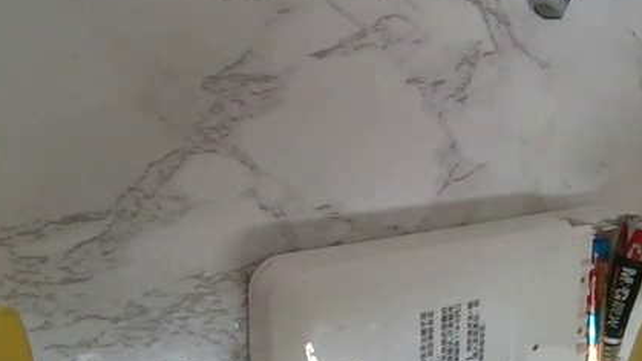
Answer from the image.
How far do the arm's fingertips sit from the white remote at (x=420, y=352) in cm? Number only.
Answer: 5.6
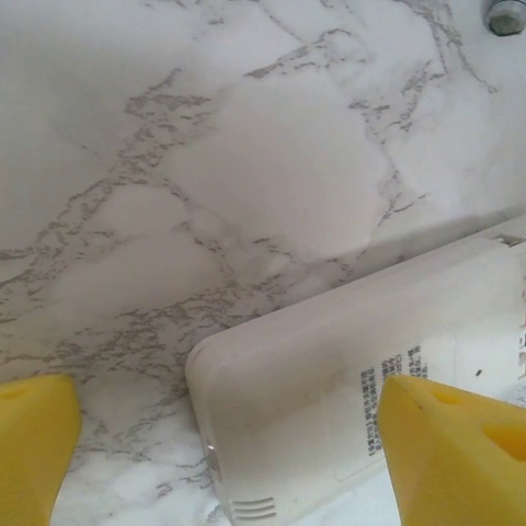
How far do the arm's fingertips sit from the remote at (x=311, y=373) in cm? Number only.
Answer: 1.9
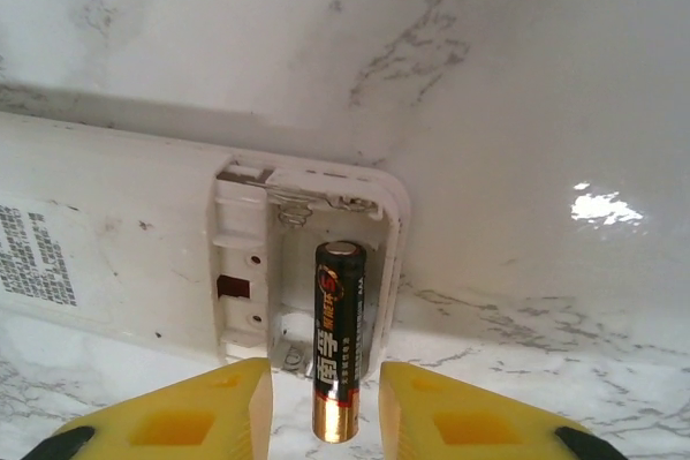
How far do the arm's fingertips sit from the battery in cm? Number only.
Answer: 1.2
